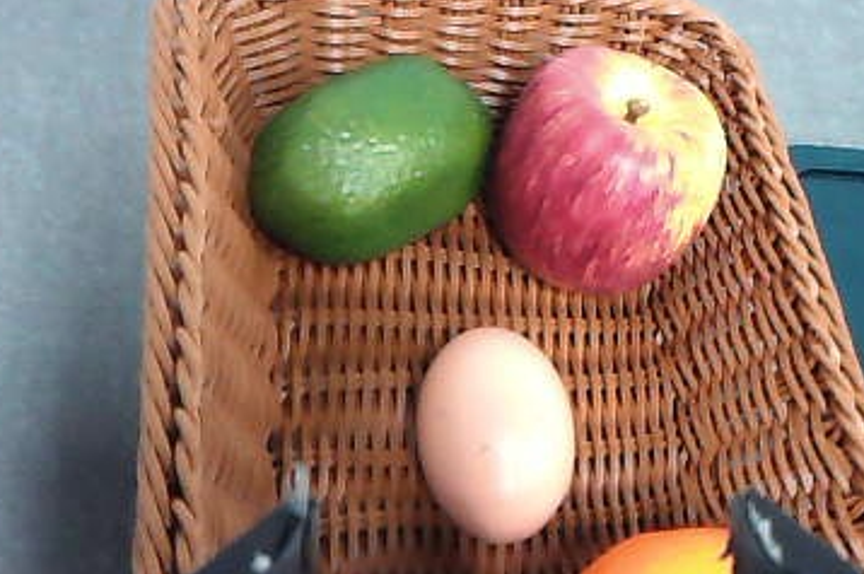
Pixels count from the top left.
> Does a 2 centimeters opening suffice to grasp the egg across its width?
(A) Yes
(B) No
(B) No
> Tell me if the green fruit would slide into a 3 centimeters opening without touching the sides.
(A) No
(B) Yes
(A) No
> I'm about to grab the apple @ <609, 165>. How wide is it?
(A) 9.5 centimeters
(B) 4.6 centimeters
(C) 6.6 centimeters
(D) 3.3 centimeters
(C) 6.6 centimeters
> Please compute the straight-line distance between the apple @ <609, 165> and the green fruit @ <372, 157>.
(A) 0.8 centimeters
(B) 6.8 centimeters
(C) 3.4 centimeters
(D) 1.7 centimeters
(B) 6.8 centimeters
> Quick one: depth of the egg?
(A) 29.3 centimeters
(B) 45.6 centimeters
(A) 29.3 centimeters
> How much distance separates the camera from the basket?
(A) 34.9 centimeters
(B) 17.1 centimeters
(A) 34.9 centimeters
